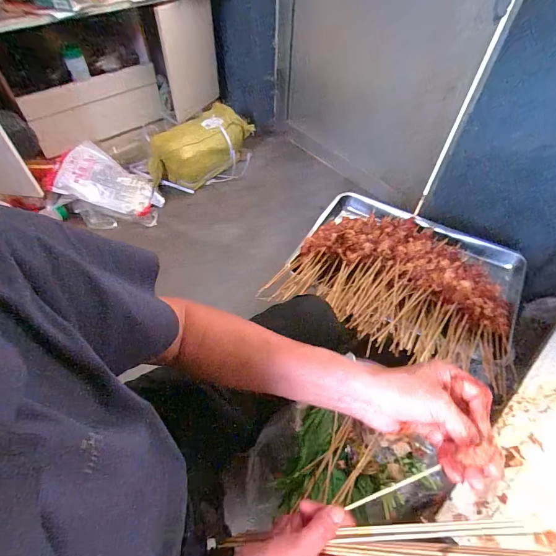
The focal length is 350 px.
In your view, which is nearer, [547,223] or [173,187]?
[547,223]

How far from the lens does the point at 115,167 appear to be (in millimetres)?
1239

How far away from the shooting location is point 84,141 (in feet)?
3.932

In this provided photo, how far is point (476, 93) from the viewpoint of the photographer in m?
0.954

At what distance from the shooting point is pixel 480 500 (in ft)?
1.109

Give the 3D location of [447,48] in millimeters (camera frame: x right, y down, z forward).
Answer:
(510, -689, 1043)

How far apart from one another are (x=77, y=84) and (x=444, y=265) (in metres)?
1.207

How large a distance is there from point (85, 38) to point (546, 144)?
4.381ft

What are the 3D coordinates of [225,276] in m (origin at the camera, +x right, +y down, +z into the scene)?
(-0.171, -0.005, 1.124)

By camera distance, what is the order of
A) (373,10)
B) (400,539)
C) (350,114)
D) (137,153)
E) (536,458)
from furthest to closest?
(350,114), (137,153), (373,10), (536,458), (400,539)

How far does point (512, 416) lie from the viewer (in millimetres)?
387

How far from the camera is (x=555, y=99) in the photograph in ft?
2.764

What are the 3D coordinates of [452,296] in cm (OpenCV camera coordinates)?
(33.6, 3.6, 66.9)

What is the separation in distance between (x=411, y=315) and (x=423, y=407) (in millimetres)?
373

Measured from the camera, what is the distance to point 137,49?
115.1 cm

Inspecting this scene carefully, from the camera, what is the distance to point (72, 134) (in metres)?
1.187

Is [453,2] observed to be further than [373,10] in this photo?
No

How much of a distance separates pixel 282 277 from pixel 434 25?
93.5 cm

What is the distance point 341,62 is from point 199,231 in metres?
0.871

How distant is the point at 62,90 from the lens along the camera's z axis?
42.79 inches

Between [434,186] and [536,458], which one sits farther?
[434,186]

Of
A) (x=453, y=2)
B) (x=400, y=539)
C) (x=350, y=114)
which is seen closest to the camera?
(x=400, y=539)

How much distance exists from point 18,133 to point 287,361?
47.56 inches
